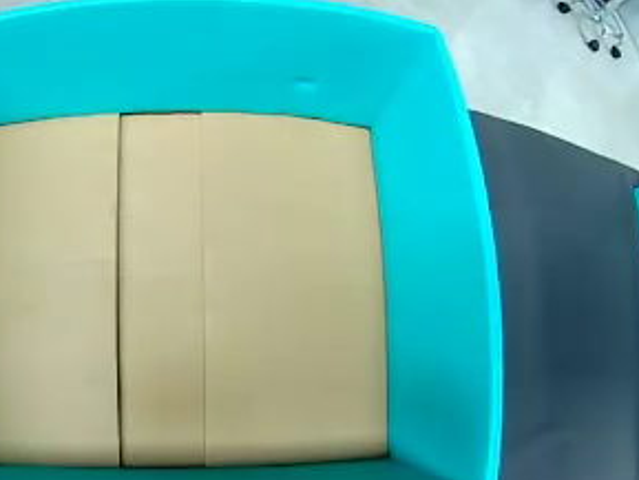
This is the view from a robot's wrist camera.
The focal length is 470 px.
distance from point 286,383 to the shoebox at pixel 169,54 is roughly 25 centimetres
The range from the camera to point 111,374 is 30 centimetres.
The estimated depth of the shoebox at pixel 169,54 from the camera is 29 centimetres.
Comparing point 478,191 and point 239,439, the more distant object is point 239,439.
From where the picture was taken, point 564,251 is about 46 centimetres away.
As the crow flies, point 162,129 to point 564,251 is 41 centimetres.
